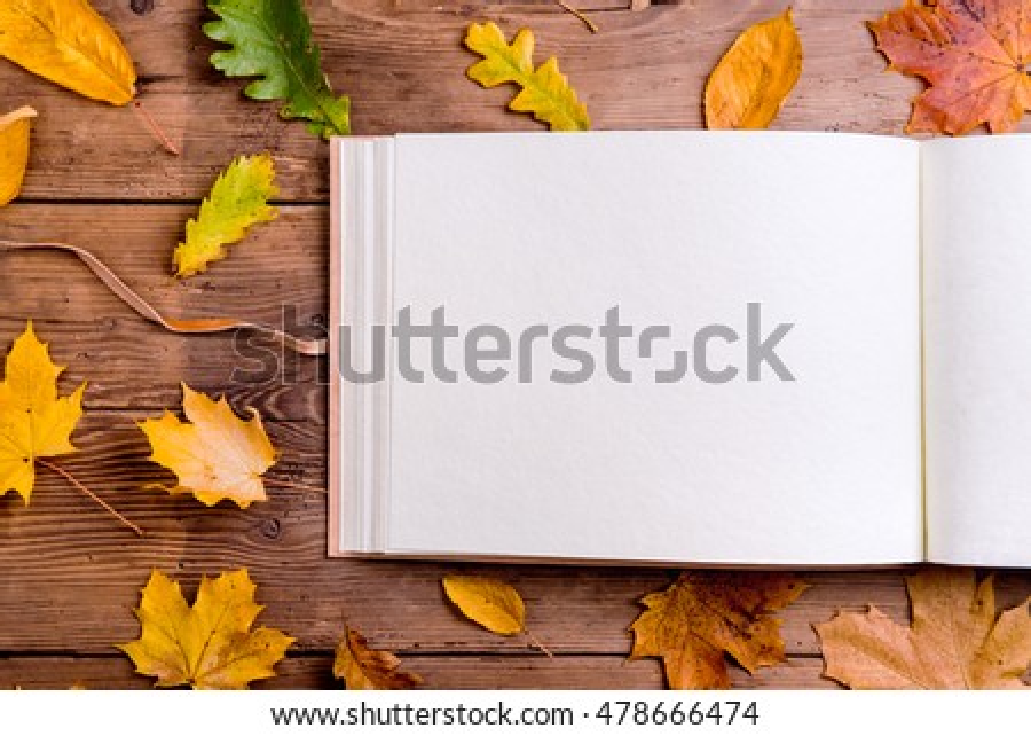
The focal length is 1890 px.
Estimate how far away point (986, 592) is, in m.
1.00
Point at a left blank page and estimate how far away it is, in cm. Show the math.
Position in the image: (679, 280)
Edge pixels: (395, 349), (917, 349)
Size in the image = 917 - 395 = 522 px
True size ≈ 27.2 cm
Depth = focal length × true size / size in the image = 1890 × 27.2 / 522 = 98.5 cm
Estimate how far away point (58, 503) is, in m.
1.02
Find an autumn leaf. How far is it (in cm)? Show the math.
Position in the image: (713, 627)
Edge pixels: (631, 652), (805, 588)
Size in the image = √((805 - 631)² + (652 - 588)²) = 185 px
True size ≈ 9.9 cm
Depth = focal length × true size / size in the image = 1890 × 9.9 / 185 = 101.1 cm
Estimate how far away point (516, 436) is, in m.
1.00
